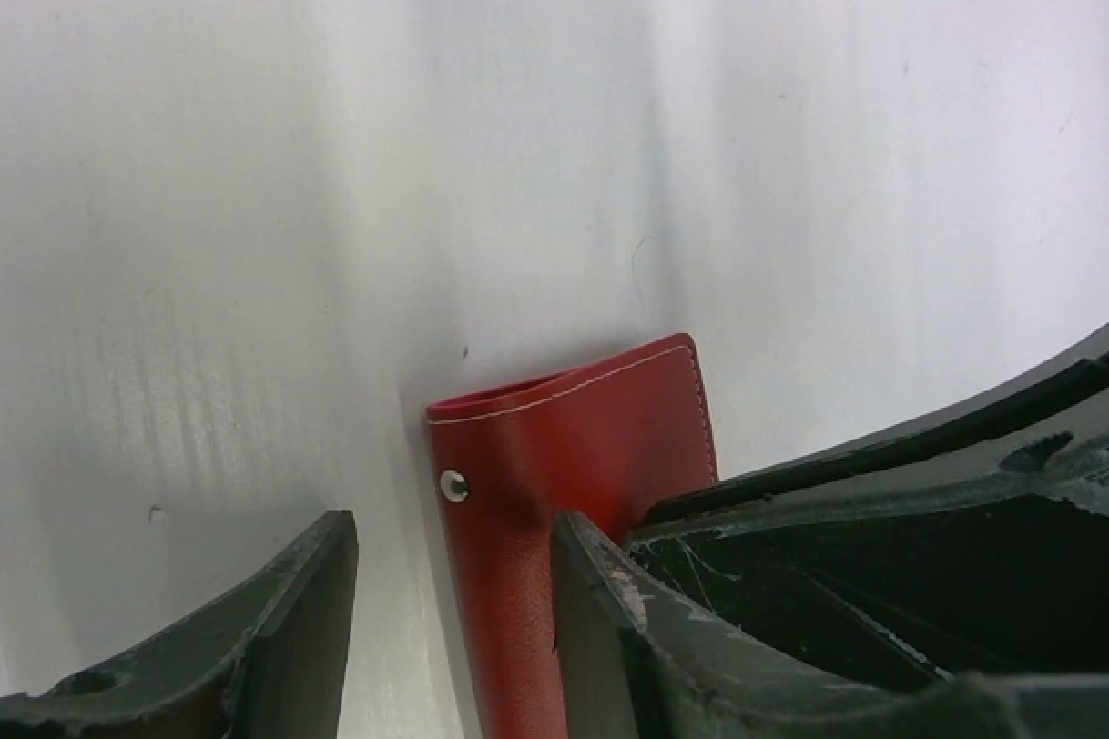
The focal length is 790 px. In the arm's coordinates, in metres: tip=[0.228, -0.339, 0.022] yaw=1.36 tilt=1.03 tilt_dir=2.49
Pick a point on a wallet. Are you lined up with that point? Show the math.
Wallet: pixel (587, 428)
Where the gripper would land if it went straight down: (410, 521)
Offset right in the image ≈ 0.031 m
Offset up in the image ≈ 0.019 m
Image right, in the arm's axes = (cos(yaw), sin(yaw)) = (cos(1.36), sin(1.36)) = (0.209, 0.978)
Image up, in the arm's axes = (-sin(yaw), cos(yaw)) = (-0.978, 0.209)
Move = offset right × image right + offset up × image up = 0.031 × (0.209, 0.978) + 0.019 × (-0.978, 0.209) = (-0.012, 0.034) m
New position = tip + move = (0.228, -0.339) + (-0.012, 0.034) = (0.216, -0.305) m
Distance to move = √((-0.012)² + 0.034²) = 0.036 m
Lined up (within 0.02 m)? 0.036 ≥ 0.02, so no
